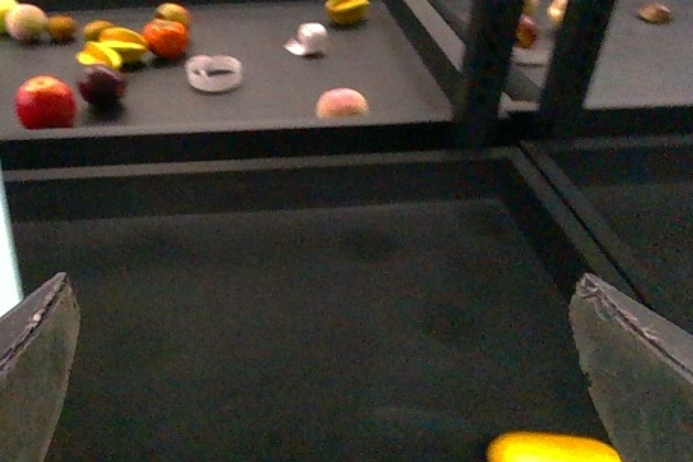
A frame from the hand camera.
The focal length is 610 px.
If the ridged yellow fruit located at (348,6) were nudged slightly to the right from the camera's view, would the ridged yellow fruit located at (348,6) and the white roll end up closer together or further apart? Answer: further apart
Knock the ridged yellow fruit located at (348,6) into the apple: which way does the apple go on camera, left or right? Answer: left
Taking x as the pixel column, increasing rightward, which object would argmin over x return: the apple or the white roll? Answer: the apple
